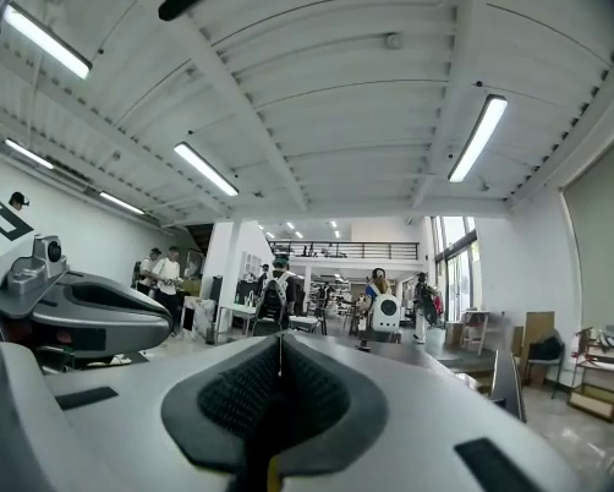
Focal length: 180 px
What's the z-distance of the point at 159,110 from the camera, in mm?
approx. 1540 mm
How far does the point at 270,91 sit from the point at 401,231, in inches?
approx. 206.8 in
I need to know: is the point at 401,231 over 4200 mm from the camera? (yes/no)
yes
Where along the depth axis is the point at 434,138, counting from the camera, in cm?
approx. 186.6 cm
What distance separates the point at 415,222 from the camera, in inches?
approx. 216.1 in
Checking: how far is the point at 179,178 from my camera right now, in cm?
approx. 289.6 cm
